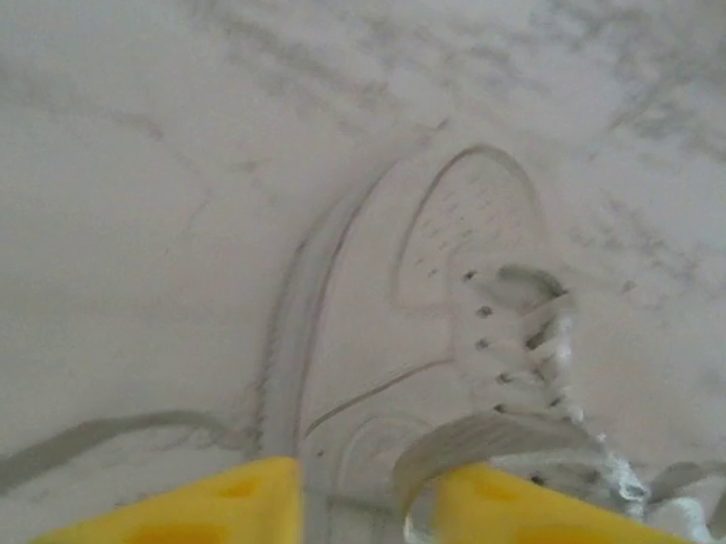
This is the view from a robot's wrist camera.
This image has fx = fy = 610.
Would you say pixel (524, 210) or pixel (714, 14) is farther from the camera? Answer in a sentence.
Pixel (714, 14) is the more distant one.
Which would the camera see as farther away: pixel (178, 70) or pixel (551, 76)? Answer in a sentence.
It would be pixel (551, 76).
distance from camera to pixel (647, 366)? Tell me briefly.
34.3cm.
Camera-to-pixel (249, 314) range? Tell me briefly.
Looks like 22.5cm.
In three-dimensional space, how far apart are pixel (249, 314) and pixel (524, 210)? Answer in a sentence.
I'd say 11.4cm.
